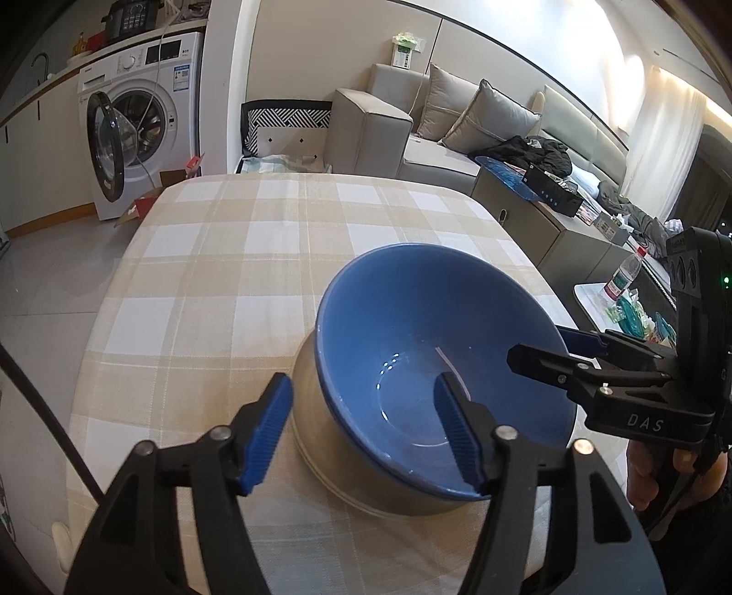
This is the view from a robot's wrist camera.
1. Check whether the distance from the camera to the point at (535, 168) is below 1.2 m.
Yes.
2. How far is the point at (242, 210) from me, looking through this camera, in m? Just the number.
0.392
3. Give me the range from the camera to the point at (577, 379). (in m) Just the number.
0.111
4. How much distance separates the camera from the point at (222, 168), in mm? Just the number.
1028
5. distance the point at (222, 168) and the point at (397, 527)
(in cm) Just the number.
133.2
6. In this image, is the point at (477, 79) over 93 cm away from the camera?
Yes.
